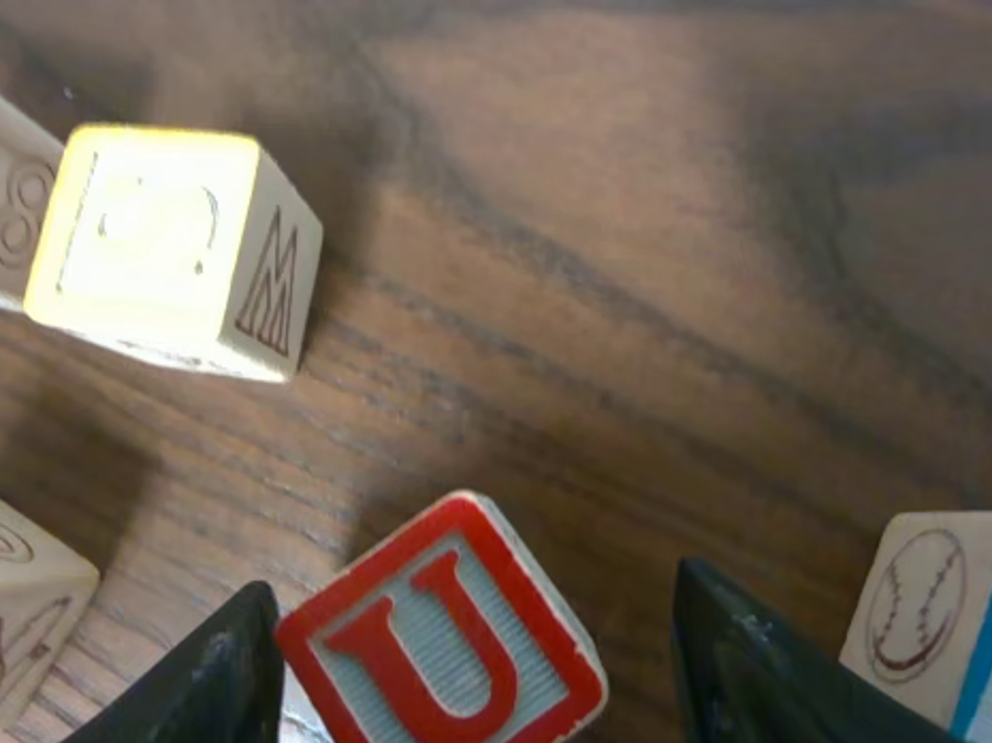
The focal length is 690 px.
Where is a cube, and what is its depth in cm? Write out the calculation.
Pixel: (182, 231)
Edge pixels: (45, 220), (313, 272)
Span in pixels = √((313 - 45)² + (272 - 220)²) = 273 px
True span ≈ 4.0 cm
Distance from the camera = focal length × true span / span in pixels = 690 × 4.0 / 273 = 10.1 cm
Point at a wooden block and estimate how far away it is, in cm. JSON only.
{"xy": [438, 650], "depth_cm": 8.0}
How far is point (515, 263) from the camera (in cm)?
12.1
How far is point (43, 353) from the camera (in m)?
0.128
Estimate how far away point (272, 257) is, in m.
0.105
